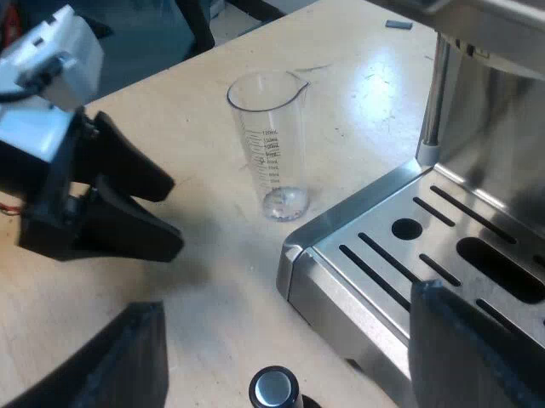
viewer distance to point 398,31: 24.3 in
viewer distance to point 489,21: 5.5 in
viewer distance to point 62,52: 10.8 in
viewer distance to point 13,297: 16.2 in
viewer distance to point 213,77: 23.8 in
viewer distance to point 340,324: 12.2 in
